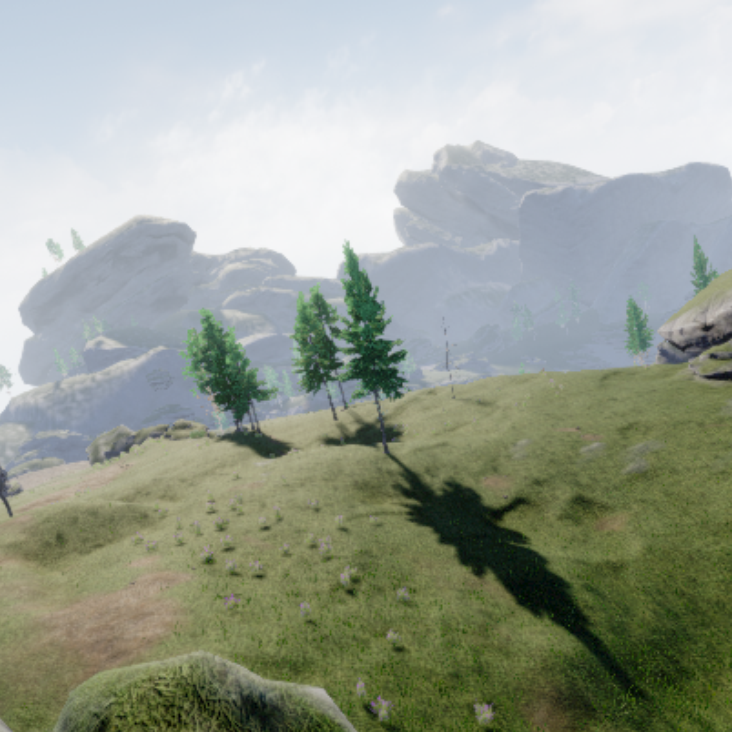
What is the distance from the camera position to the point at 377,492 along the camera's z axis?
37.4 meters

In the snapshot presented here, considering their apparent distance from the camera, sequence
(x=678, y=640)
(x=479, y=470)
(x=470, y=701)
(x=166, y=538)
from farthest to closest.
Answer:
(x=479, y=470) > (x=166, y=538) > (x=678, y=640) > (x=470, y=701)

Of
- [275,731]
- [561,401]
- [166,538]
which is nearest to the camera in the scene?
[275,731]

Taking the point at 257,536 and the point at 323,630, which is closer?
the point at 323,630

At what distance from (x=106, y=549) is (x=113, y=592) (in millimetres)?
8236

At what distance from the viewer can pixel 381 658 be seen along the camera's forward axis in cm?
2077

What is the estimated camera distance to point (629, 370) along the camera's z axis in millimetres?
52185

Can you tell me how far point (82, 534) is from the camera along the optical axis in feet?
112

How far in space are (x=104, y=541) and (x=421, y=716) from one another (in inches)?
910

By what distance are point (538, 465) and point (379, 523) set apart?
38.0 ft

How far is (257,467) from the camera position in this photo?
43831mm

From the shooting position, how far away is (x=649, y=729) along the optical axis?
1929 cm

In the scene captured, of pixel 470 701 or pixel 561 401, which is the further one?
pixel 561 401

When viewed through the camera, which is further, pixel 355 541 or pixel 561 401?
pixel 561 401

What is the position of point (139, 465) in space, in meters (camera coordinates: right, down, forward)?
(-23.25, 10.31, 58.83)

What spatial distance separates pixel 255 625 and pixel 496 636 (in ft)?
30.7

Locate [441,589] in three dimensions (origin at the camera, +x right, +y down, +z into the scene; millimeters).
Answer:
(3382, 10130, 26167)

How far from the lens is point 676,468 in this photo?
3344cm

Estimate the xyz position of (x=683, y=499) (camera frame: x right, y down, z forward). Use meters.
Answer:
(16.71, 7.14, 31.00)

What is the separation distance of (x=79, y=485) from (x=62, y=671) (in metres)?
41.9

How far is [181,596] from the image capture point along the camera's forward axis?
23.6 metres

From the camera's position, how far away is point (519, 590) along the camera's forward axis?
26.0 m

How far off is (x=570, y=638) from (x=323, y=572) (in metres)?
10.8
